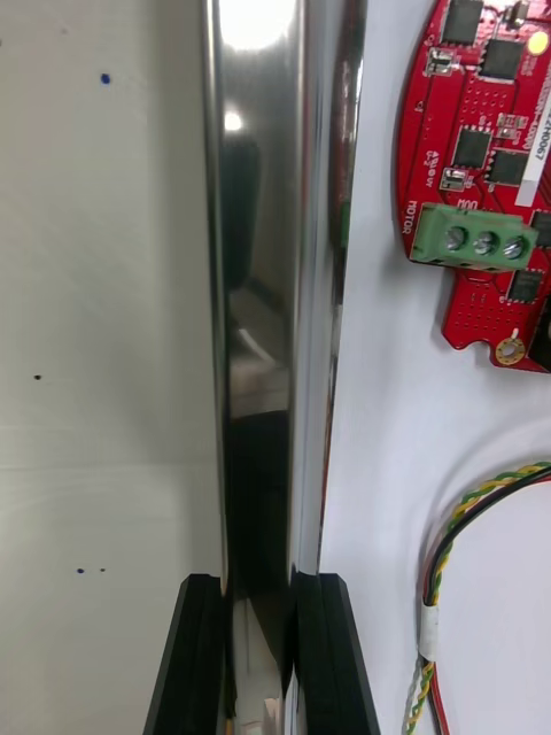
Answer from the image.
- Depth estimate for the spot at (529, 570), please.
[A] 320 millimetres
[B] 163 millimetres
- [B]
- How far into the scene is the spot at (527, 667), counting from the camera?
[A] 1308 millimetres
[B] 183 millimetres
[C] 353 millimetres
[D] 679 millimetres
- [B]
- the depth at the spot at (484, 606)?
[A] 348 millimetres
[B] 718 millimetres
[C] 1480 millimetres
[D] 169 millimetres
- [D]
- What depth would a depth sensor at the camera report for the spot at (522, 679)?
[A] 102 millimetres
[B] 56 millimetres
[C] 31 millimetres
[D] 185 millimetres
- [D]
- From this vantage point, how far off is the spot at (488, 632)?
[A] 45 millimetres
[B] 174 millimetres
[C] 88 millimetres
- [B]
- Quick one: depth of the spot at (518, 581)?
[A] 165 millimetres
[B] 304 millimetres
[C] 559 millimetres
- [A]
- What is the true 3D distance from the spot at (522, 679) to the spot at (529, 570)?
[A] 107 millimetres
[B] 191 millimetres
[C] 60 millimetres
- [C]
